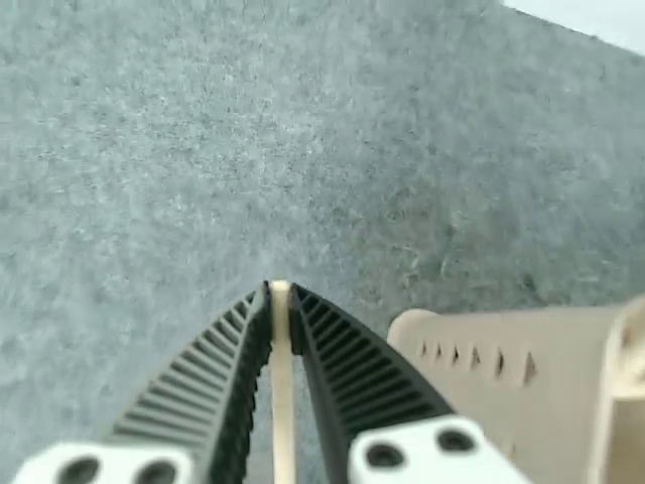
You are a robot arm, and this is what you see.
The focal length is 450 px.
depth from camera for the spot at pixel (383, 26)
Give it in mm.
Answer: Approximately 296 mm.
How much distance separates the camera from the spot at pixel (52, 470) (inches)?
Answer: Approximately 2.7 in.
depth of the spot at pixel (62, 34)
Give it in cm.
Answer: The spot at pixel (62, 34) sits about 26.6 cm away.
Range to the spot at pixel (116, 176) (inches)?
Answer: Roughly 10.1 in from the viewpoint.
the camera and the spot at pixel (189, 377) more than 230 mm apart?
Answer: no
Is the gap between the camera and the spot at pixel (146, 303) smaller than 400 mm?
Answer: yes
